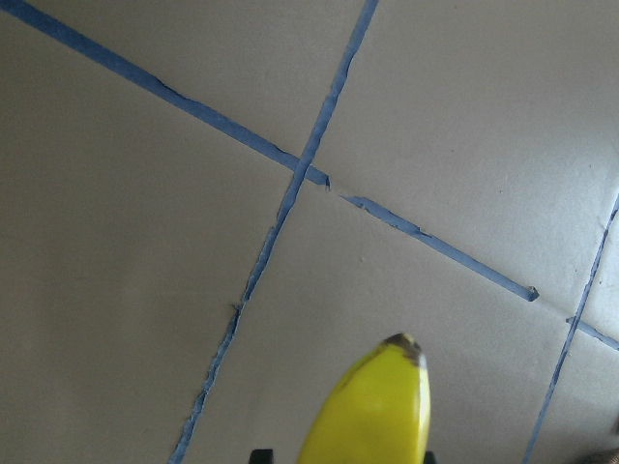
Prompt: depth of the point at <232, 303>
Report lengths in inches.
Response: 12.4 in

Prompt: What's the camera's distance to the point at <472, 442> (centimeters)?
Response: 45.5 cm

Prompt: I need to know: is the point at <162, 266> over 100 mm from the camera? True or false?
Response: true

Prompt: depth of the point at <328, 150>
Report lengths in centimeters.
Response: 33.6 cm

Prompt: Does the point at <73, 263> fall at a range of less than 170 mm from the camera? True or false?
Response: false

